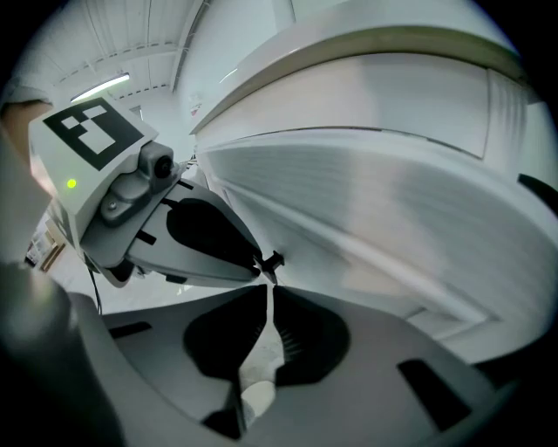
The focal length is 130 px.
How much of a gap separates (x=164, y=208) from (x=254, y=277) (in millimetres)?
95

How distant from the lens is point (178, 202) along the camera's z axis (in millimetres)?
94

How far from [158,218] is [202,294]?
71.8 centimetres

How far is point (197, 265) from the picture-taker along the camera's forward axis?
0.082m

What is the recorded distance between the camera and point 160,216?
7.8 centimetres

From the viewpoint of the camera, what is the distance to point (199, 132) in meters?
0.478

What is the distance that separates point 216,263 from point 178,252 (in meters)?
0.028

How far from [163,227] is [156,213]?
0.52 inches

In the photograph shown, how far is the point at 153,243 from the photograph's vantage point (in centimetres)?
6.8

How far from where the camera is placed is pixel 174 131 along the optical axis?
7.977 ft

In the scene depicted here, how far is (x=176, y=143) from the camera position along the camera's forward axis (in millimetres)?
2591

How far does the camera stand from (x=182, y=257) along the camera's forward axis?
77mm

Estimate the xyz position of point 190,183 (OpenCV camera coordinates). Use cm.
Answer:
(-8.3, -3.8, 11.3)

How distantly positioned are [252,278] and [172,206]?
0.304ft

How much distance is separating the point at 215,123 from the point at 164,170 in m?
0.393

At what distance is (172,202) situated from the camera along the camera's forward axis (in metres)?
0.092

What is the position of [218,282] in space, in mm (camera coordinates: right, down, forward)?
(-45, 49, 95)

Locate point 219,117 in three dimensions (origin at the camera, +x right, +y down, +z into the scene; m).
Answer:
(-0.164, -0.309, 0.309)
